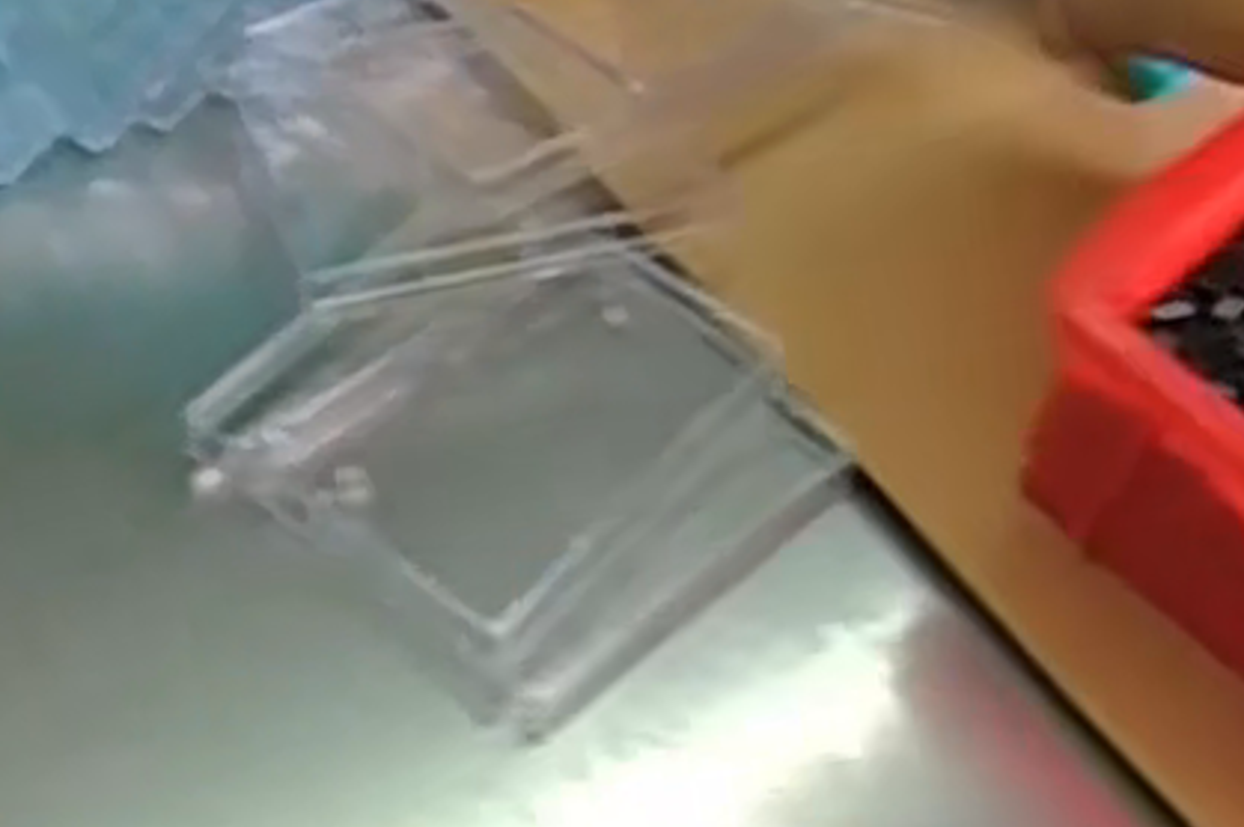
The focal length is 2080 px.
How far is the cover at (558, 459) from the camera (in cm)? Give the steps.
Edges: (347, 584), (705, 295)
True size ≈ 9.7 cm
Apparent size = √((705 − 347)² + (584 − 295)²) = 460 px
Distance from the camera = focal length × true size / apparent size = 2080 × 9.7 / 460 = 43.9 cm
